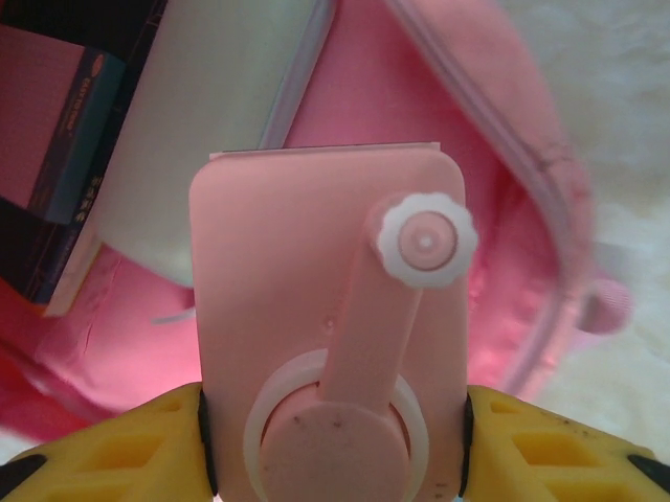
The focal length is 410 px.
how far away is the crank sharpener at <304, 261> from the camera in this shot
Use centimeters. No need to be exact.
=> ~8 centimeters
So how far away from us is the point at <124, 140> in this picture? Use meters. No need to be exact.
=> ~0.21 meters
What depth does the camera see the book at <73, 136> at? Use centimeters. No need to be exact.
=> ~21 centimeters
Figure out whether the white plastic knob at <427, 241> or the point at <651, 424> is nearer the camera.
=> The white plastic knob at <427, 241>
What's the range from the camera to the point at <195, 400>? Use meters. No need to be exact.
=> ~0.08 meters
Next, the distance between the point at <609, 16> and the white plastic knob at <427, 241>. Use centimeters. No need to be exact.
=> ~24 centimeters
